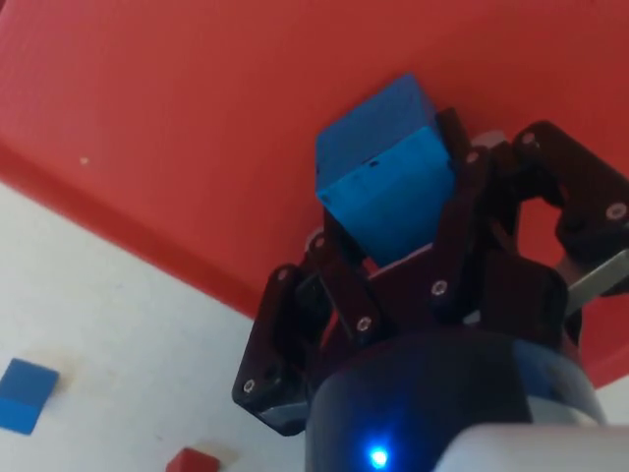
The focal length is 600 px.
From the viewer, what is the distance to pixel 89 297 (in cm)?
33.9

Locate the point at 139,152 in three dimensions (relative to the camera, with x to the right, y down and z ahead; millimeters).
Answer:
(-83, -44, 282)

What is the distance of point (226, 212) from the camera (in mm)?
303

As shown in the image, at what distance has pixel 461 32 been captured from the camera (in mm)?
249

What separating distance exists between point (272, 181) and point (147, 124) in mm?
63

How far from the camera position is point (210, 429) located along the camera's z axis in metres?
0.414

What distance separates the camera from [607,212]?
0.153m

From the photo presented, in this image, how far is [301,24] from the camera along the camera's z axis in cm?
24.6

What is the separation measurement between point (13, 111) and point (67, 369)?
17.4cm

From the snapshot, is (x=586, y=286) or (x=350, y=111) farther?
(x=350, y=111)

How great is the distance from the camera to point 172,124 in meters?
0.273

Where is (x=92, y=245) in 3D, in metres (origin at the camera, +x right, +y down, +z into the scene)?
(-0.118, -0.001, 0.317)

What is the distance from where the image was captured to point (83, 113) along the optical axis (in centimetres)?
27.0

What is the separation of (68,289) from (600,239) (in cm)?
28.1

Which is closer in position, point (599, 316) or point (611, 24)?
point (611, 24)

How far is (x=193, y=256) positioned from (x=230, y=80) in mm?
101

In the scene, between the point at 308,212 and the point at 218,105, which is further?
the point at 308,212

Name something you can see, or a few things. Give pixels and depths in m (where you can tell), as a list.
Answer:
- small red block (193, 461)
- small blue block (23, 396): 0.354 m
- red tray (178, 108): 0.269 m
- large blue block (383, 181)
